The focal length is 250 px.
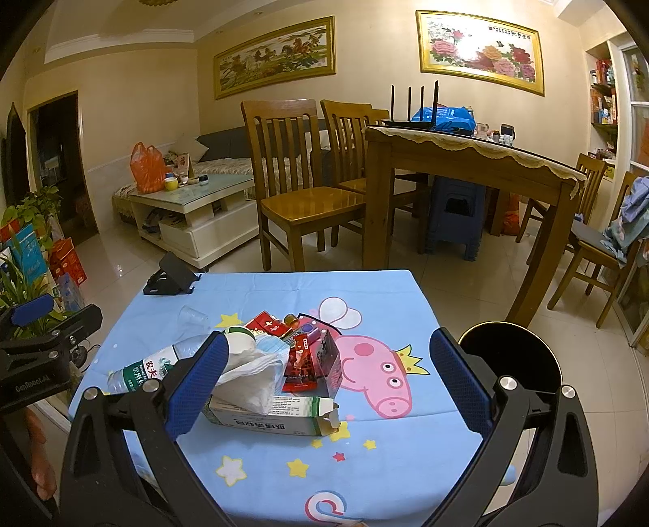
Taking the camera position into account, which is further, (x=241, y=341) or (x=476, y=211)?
(x=476, y=211)

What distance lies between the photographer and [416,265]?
4.532 feet

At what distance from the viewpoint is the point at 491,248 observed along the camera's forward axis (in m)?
1.549

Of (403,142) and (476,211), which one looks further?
(476,211)

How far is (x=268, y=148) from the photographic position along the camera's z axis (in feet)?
3.493

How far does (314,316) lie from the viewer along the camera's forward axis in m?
0.403

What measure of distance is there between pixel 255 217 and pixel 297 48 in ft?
6.506

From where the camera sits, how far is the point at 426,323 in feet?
1.264

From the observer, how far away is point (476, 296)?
43.93 inches

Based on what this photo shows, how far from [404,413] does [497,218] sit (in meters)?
1.988

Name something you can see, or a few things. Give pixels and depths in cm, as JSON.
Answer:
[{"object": "bin", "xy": [511, 357], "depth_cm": 40.0}, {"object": "tabletop", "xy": [398, 292], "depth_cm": 45.7}]

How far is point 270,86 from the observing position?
2.271 metres

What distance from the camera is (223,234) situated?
4.668ft

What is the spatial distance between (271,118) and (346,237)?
91.6 cm

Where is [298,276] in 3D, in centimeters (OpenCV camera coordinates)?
(-5.9, 3.1, 49.9)

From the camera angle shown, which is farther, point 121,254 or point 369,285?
point 121,254

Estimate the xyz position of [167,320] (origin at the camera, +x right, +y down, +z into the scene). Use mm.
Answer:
(-301, 112, 389)

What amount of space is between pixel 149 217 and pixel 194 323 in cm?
183.7
